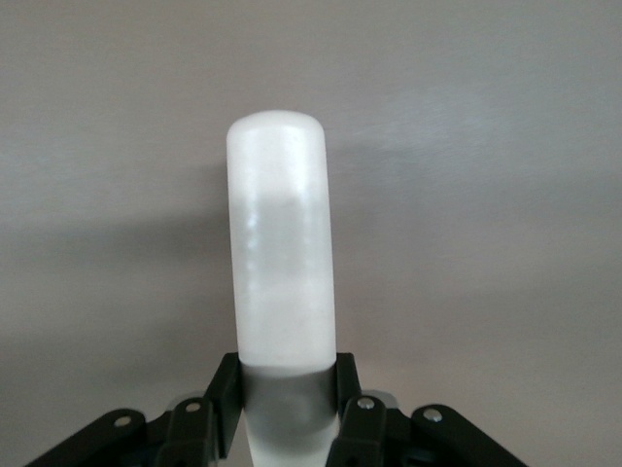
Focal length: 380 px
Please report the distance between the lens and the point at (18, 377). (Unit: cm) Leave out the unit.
25.4

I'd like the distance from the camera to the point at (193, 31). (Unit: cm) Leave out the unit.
22.8

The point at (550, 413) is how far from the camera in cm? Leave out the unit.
26.3

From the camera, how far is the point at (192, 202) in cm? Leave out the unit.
24.2

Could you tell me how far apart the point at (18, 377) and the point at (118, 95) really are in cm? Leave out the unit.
20.1

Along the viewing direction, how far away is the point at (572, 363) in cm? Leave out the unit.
25.8

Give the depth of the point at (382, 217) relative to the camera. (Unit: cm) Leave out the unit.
24.4

